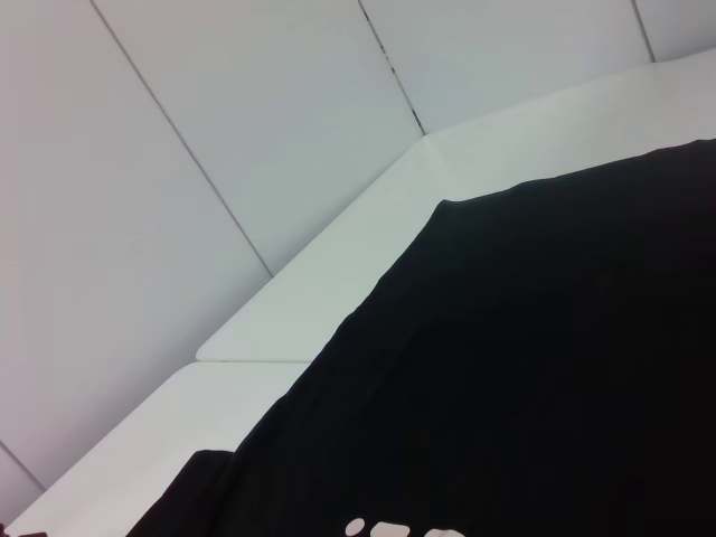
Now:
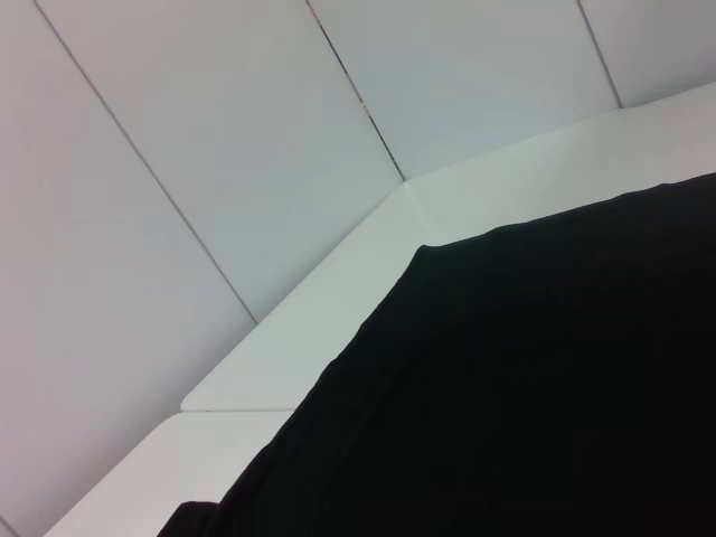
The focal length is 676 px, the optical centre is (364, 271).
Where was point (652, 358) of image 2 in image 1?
[685, 319]
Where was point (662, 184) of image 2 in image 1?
[697, 140]
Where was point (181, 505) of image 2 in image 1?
[196, 453]
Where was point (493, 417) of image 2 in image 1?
[516, 375]
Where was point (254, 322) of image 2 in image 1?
[269, 275]
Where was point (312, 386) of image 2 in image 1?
[328, 340]
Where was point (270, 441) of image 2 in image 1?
[286, 392]
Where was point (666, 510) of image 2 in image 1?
[698, 474]
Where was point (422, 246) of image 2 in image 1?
[443, 201]
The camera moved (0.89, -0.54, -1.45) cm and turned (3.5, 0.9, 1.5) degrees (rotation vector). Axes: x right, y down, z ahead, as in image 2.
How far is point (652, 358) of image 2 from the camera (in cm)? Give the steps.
In image 1: (685, 319)
Lens distortion: small
With the camera's turn undone = (685, 319) rotated by (-3.5, -0.9, -1.5) degrees = (676, 352)
Disparity in x = 676 - 652 = 24 px
Pixels from centre = 676 - 364 = 312 px
Depth = (focal length × move right - pixels from centre × move ahead) / disparity = (676 × 0.89 - 312 × (-1.45)) / 24 = (601.64 - (-452.4)) / 24 = 1054.04 / 24 = 43.9 cm
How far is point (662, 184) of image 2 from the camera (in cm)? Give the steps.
In image 1: (697, 140)
Lens distortion: small
With the camera's turn undone = (697, 140) rotated by (-3.5, -0.9, -1.5) degrees = (678, 175)
Disparity in x = 678 - 662 = 16 px
Pixels from centre = 678 - 364 = 314 px
Depth = (focal length × move right - pixels from centre × move ahead) / disparity = (676 × 0.89 - 314 × (-1.45)) / 16 = (601.64 - (-455.3)) / 16 = 1056.94 / 16 = 66.1 cm
